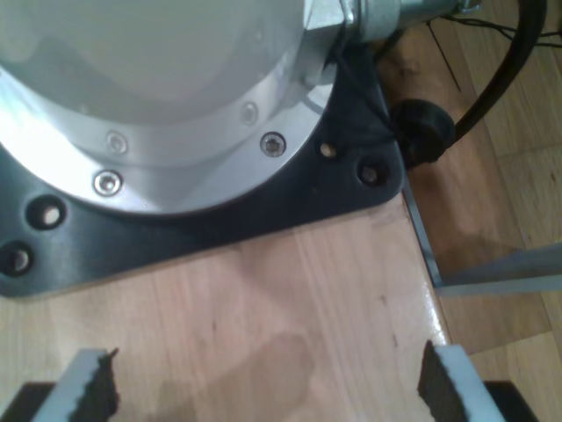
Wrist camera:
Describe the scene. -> A round, silvery metal base is bolted to a dark plate with holes, which sits on a light wooden tabletop. Cables and a connector are at the upper right, with a wooden floor visible beyond the table's edge. Two gripper fingers show at the bottom of the view.
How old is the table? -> Can't tell from the photo.
I'd like the distance from the camera to the dark base plate @ (290, 198). Report lengths in centimeters. Roughly is fine. Digits only. -> 17
what depth is the point at (341, 407) at
Report lengths in centimeters. Roughly is fine. Digits only. -> 19
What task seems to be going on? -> No clear task; the gripper is empty.
